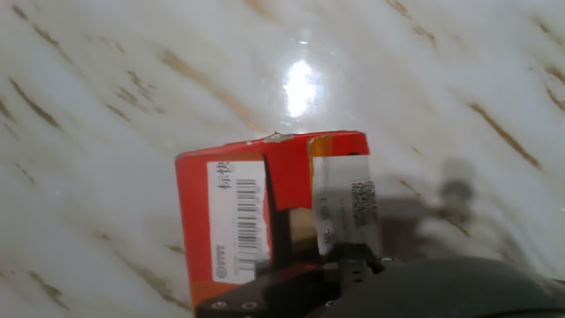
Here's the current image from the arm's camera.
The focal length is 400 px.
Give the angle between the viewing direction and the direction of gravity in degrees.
5 deg.
